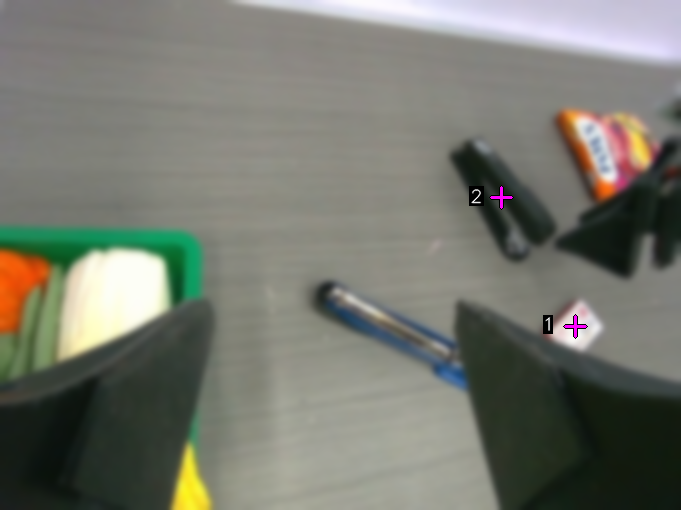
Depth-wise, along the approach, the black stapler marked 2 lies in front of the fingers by twenty-six centimetres.
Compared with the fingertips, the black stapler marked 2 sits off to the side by eighteen centimetres to the right.
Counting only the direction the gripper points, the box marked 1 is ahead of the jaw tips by fifteen centimetres.
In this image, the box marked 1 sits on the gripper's right.
